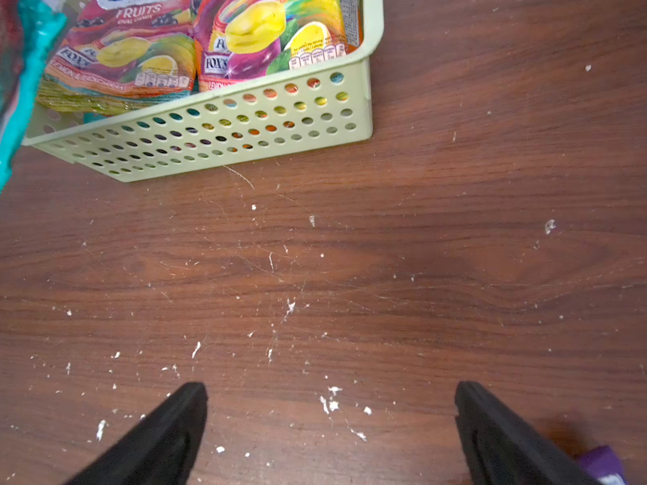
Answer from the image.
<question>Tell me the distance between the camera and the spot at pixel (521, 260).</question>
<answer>18.4 centimeters</answer>
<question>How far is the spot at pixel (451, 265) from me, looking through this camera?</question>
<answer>19.4 centimeters</answer>
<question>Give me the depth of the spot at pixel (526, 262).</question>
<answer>18.3 centimeters</answer>
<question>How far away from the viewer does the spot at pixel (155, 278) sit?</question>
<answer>25.6 centimeters</answer>
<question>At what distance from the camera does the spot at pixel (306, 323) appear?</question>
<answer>21.0 centimeters</answer>
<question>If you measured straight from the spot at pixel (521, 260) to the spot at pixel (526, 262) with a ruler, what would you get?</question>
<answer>0.3 centimeters</answer>
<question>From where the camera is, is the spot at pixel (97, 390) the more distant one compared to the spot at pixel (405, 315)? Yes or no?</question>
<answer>Yes</answer>
